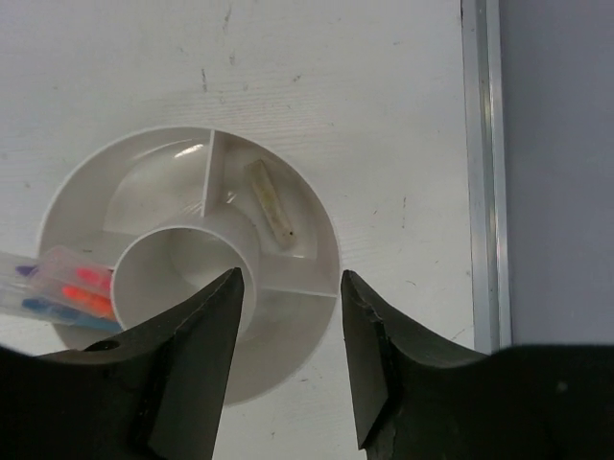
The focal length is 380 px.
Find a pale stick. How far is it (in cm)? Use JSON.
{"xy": [271, 203], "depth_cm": 26.4}
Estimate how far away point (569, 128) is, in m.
0.262
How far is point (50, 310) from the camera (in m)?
0.174
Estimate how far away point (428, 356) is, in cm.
6.7
